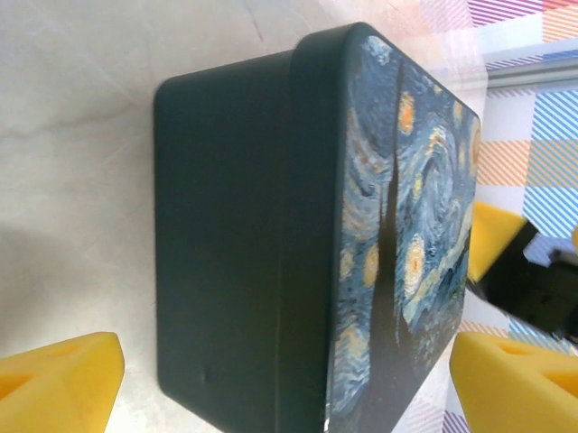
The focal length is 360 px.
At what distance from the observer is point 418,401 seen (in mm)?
460

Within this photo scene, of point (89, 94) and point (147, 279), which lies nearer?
point (89, 94)

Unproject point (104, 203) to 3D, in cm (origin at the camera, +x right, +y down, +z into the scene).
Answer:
(-5.7, -0.5, 11.2)

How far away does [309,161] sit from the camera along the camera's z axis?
8.1 centimetres

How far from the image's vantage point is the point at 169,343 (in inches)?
4.90

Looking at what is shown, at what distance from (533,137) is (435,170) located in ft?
2.201

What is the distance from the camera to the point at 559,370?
70mm

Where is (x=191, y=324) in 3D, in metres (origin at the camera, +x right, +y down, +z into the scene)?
(-0.030, 0.035, 0.115)

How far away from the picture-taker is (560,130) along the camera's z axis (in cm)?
63.0

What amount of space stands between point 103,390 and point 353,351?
0.063 m

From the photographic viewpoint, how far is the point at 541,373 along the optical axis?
68mm

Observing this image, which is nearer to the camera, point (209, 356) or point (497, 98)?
point (209, 356)

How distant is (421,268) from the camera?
5.25 inches

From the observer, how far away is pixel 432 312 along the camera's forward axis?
0.154 meters

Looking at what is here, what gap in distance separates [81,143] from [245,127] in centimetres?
5.1

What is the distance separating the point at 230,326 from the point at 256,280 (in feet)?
0.061

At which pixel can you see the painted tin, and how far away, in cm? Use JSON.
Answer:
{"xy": [307, 234], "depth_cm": 8.3}

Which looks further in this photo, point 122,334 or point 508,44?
point 508,44
